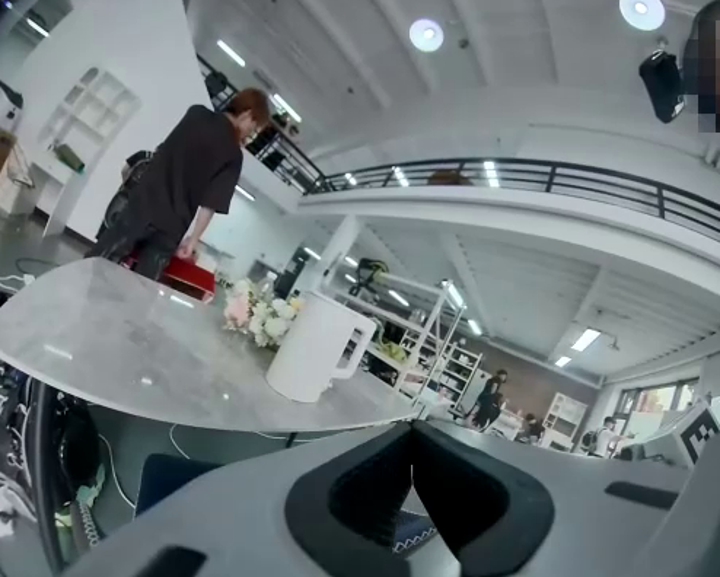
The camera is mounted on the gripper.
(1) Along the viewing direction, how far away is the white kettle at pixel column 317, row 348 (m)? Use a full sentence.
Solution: From where the picture was taken, the white kettle at pixel column 317, row 348 is about 0.51 m away.
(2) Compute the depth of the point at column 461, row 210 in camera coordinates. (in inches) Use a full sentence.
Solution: The point at column 461, row 210 appears at a camera distance of 90 in.
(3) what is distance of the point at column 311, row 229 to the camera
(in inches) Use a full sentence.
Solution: From the viewpoint of this photo, the point at column 311, row 229 is 243 in away.
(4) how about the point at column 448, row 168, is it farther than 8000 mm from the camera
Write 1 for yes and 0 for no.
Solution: 0
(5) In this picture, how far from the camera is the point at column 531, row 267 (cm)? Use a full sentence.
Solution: The camera sees the point at column 531, row 267 at a depth of 254 cm.
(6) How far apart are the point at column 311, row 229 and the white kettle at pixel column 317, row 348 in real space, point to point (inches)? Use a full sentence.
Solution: The straight-line distance between the point at column 311, row 229 and the white kettle at pixel column 317, row 348 is 239 in.
